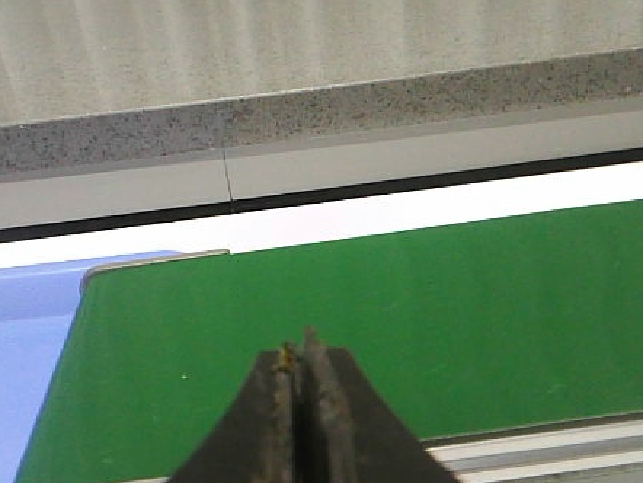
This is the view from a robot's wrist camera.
Compared with the spot at (101, 150), is the spot at (112, 410) farther from the camera? (Y/N) N
Let me know the depth of the spot at (435, 56). Give it in centimetres. Use a full sentence. Seen from the camera, the spot at (435, 56) lies at a depth of 56.4 cm.
When you look at this photo, can you tell me which of the two, the spot at (266, 314) or the spot at (147, 154), is positioned farther away from the camera that took it? Use a full sentence. Out of the spot at (266, 314) and the spot at (147, 154), the one further from the camera is the spot at (147, 154).
What is the distance between the spot at (112, 410) and the spot at (101, 150), measured point to point? Give it in centimetres. Use a full sentence. The vector from the spot at (112, 410) to the spot at (101, 150) has a length of 30.0 cm.
How far is the spot at (345, 229) from where the picture was taken? Give it in centimetres. Use a full sentence. In camera coordinates, the spot at (345, 229) has a depth of 52.4 cm.
Camera distance of the spot at (268, 200)? Give it in centimetres. Use a full sentence. The range from the camera to the spot at (268, 200) is 57.4 cm.
